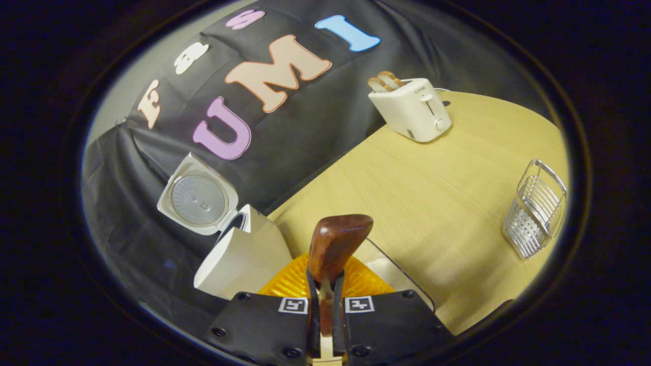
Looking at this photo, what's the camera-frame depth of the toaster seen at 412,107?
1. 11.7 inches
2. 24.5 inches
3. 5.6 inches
1
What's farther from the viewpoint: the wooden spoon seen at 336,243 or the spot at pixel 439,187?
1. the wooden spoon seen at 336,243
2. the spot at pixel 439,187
2
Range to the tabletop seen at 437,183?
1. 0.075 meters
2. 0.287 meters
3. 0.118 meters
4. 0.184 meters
2
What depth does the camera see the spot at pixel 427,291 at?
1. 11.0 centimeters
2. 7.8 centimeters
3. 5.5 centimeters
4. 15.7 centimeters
4
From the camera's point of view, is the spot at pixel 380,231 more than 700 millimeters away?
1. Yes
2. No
2
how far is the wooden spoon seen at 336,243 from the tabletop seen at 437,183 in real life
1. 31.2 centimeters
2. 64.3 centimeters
1
